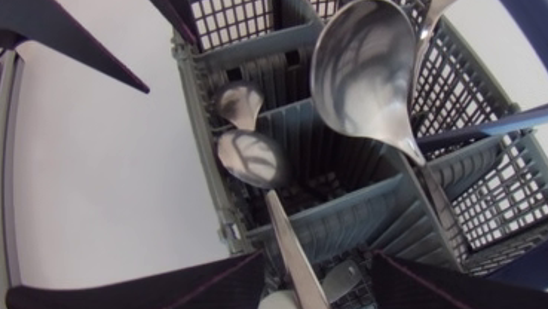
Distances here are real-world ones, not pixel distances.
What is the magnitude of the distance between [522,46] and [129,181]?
17.78 inches

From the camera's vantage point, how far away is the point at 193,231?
24.5cm

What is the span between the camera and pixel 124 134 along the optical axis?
0.29 m

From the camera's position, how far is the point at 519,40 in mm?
321

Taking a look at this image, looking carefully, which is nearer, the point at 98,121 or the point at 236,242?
the point at 236,242

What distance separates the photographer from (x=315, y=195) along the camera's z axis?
0.754ft

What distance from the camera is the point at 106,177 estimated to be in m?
0.27

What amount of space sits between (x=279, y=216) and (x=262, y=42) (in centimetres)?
10.5

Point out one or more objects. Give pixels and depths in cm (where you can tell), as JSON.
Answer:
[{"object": "blue-handled grey mesh basket", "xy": [492, 204]}, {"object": "slim silver cutlery handle", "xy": [294, 259], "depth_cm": 11.7}]

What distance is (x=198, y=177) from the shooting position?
10.39 inches

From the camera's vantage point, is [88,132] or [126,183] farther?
[88,132]

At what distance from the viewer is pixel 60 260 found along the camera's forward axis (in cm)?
23.9

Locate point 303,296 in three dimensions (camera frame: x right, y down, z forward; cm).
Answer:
(0.9, 4.9, 10.9)

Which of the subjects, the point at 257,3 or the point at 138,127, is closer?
the point at 257,3

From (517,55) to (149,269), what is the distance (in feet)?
1.43

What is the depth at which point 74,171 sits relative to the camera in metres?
0.28

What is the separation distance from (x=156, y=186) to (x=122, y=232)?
4.7 cm

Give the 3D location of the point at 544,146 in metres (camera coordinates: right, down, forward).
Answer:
(0.264, -0.012, 0.255)
